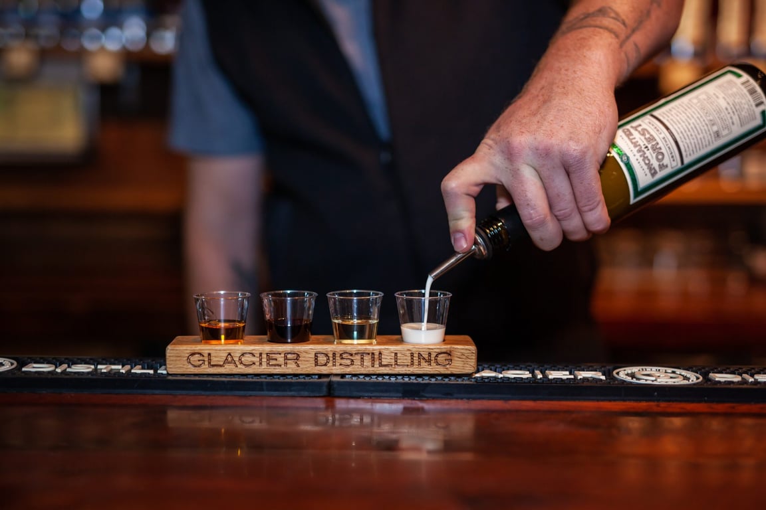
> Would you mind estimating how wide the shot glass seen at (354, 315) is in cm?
4.3 centimeters.
